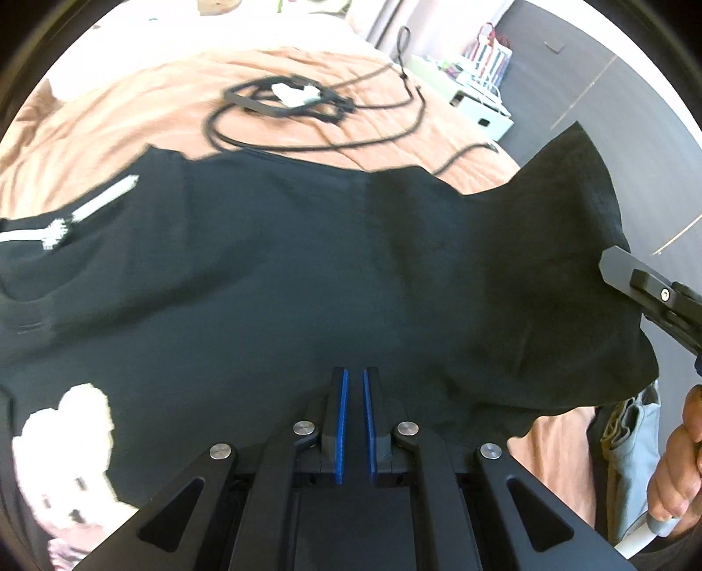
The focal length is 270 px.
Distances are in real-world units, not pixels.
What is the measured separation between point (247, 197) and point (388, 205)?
0.098 metres

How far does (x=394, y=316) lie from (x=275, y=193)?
10.9 centimetres

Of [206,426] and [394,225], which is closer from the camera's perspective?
[206,426]

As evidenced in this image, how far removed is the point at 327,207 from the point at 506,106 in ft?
4.528

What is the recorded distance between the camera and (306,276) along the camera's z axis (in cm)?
15.4

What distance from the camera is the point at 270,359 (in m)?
0.133

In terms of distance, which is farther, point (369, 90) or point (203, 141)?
point (369, 90)

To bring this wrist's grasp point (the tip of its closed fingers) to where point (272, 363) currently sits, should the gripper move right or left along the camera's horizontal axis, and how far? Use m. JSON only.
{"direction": "left", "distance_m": 0.040}

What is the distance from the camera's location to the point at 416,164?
0.219 meters

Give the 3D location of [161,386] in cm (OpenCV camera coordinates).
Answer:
(-9.6, 4.1, 10.7)

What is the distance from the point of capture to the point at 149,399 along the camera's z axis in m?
0.101

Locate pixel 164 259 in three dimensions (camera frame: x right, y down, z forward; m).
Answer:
(-0.106, -0.025, 0.125)

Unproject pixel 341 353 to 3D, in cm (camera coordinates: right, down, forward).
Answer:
(-0.5, 2.7, 14.5)

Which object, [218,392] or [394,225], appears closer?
[218,392]

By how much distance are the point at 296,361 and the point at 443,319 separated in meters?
0.095

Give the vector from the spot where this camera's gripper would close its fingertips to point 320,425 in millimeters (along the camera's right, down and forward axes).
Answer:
(-10, 5, -50)

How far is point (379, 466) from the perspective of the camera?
6.5cm

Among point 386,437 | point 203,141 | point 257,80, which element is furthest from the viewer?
point 257,80

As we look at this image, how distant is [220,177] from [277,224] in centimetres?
5.3

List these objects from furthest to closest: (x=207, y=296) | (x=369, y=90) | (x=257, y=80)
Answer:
(x=369, y=90)
(x=257, y=80)
(x=207, y=296)

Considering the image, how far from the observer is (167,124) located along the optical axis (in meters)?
0.153

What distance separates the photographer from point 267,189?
0.524 ft

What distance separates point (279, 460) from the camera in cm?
6.2

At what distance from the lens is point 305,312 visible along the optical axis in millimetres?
147

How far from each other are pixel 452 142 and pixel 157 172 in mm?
295

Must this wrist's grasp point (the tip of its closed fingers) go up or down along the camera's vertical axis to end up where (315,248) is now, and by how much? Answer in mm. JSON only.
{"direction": "up", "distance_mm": 68}

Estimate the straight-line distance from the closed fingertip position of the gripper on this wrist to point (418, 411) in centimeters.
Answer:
5.2
